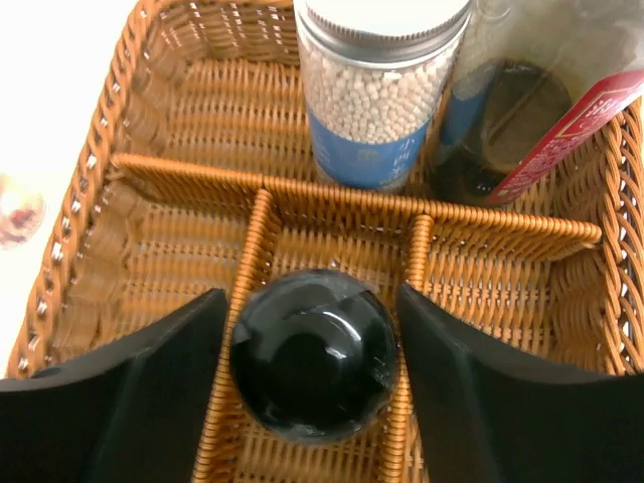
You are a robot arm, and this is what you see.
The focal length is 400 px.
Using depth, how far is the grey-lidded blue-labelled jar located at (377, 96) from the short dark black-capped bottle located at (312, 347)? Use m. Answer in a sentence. The distance separating the grey-lidded blue-labelled jar located at (377, 96) and the short dark black-capped bottle located at (312, 347) is roughly 0.088 meters.
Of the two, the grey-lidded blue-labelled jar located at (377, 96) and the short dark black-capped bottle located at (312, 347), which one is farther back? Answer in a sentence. Of the pair the grey-lidded blue-labelled jar located at (377, 96) and the short dark black-capped bottle located at (312, 347), the one farther out is the grey-lidded blue-labelled jar.
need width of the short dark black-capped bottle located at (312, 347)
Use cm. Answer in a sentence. The short dark black-capped bottle located at (312, 347) has a width of 4.9 centimeters.
